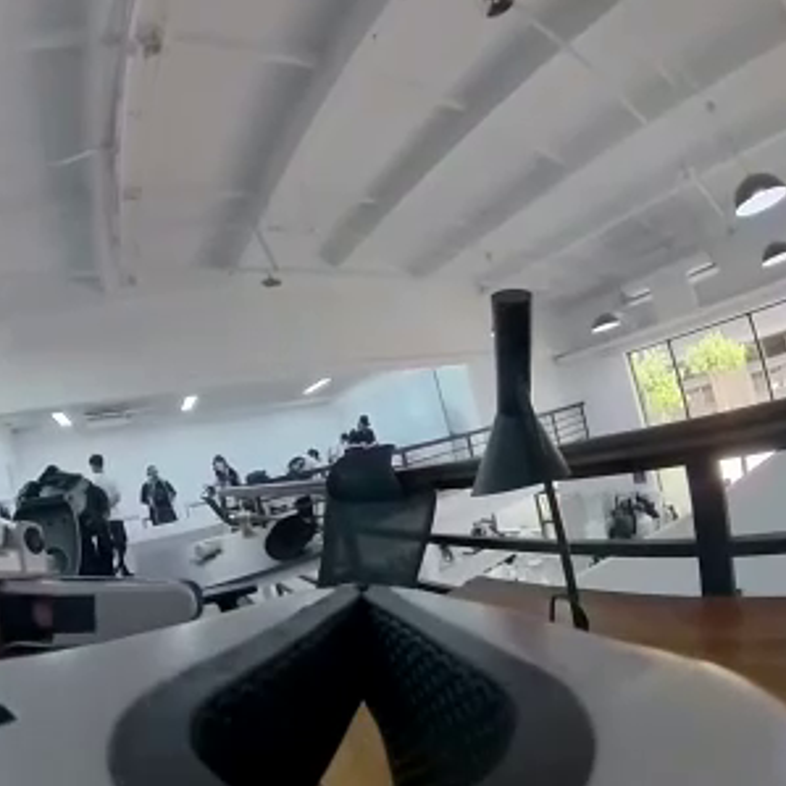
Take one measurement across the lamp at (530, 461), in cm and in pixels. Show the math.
Real span ≈ 11.0 cm
Edges: (479, 468), (563, 457)
Apparent span = √((563 − 479)² + (468 − 457)²) = 85 px
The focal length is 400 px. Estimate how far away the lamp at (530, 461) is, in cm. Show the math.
Depth = focal length × real span ÷ apparent span = 400 × 11.0 ÷ 85 = 51.8 cm
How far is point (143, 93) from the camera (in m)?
1.918
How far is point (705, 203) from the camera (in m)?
4.357
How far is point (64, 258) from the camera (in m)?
3.388
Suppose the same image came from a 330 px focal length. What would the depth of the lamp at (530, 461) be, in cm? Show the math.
Depth = focal length × real span ÷ apparent span = 330 × 11.0 ÷ 85 = 42.7 cm
